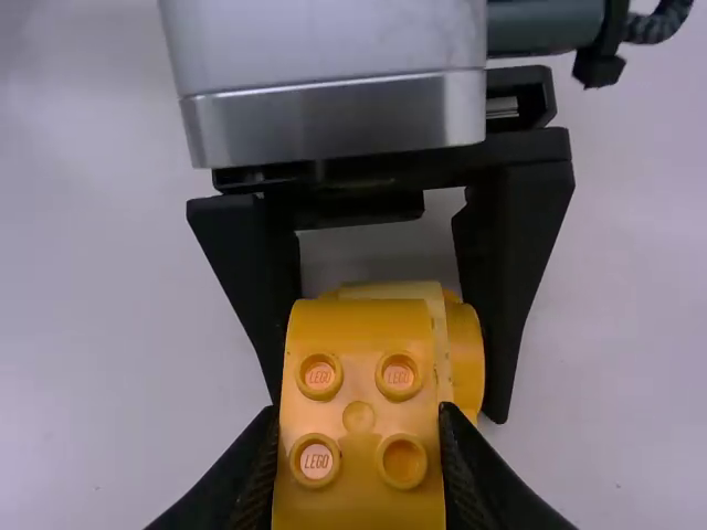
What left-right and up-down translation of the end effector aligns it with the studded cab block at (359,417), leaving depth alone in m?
right by 0.000 m and up by 0.009 m
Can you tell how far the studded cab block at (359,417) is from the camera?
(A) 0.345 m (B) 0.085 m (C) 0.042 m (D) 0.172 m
(B) 0.085 m
